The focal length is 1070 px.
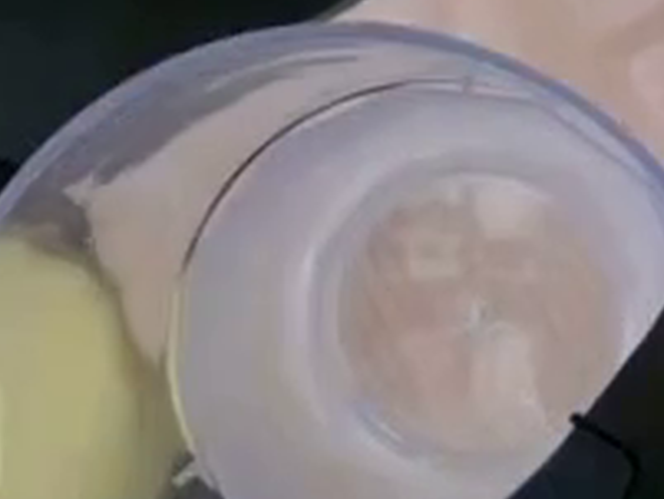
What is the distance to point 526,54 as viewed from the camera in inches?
8.22

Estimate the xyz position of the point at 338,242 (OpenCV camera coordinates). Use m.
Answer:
(0.001, -0.001, 0.151)

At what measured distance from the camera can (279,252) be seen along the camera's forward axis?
14.9 cm

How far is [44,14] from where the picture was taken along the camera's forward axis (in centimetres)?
29.0

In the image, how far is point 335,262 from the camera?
15.2 centimetres

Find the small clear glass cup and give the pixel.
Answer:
(341, 328)

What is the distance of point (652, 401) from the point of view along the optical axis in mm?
76

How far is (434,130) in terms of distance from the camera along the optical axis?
145 mm

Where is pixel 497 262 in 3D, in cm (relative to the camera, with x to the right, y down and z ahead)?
(2.3, 0.2, 15.3)

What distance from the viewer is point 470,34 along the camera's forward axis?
21.3cm

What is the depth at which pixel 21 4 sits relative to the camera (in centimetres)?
29.2
